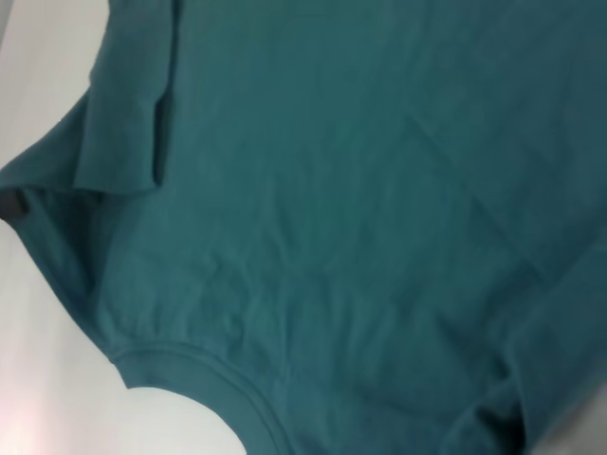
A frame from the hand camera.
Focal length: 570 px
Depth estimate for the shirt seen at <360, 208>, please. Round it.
The shirt seen at <360, 208> sits about 28 cm away.
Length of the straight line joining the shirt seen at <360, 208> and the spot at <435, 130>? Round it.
Looks like 5 cm.
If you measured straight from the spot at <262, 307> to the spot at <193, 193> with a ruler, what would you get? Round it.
Close to 11 cm.
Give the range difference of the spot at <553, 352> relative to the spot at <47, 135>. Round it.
Close to -27 cm.
